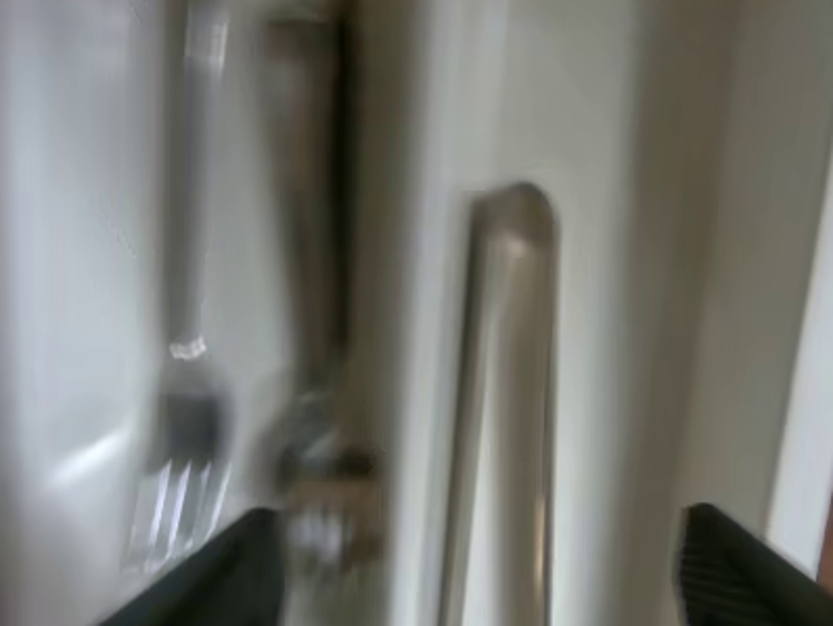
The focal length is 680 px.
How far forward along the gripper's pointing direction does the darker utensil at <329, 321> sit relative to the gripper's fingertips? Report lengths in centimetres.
12 centimetres
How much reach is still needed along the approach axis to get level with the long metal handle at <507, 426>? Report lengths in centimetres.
11 centimetres
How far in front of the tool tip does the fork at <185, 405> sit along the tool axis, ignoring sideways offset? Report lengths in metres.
0.11 metres
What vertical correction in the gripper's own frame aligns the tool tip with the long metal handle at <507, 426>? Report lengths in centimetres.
Down: 6 centimetres
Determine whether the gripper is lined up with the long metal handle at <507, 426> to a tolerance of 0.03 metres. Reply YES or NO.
NO
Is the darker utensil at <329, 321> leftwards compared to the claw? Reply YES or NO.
YES
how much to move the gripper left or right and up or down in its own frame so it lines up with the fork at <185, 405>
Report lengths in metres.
Left: 0.10 metres; down: 0.05 metres
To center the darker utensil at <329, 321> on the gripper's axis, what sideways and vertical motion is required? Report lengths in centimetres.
Left: 5 centimetres; down: 3 centimetres
